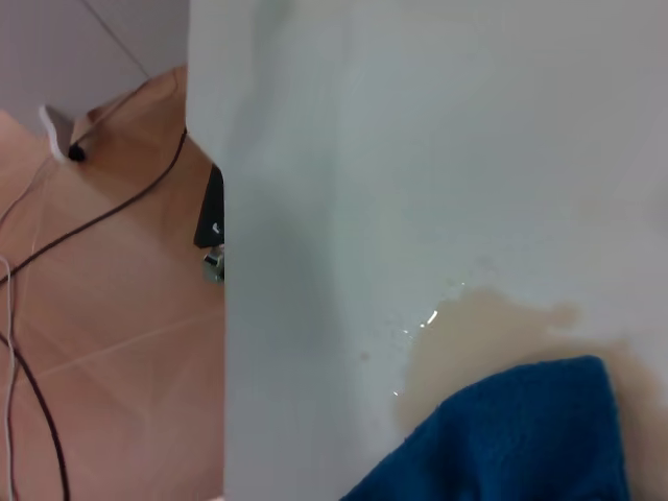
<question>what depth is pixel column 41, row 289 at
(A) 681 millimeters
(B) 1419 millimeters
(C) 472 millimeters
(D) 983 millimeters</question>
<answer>B</answer>
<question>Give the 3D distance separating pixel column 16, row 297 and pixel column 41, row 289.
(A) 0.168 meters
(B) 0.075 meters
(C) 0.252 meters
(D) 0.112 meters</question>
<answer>B</answer>
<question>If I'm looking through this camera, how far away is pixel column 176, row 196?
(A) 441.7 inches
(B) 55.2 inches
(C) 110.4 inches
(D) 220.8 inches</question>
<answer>B</answer>
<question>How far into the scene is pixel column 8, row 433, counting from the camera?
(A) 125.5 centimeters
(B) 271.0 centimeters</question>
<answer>A</answer>
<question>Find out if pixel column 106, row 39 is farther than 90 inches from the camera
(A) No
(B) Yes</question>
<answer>A</answer>
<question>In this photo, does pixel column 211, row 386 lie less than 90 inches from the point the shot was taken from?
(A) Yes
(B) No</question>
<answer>A</answer>
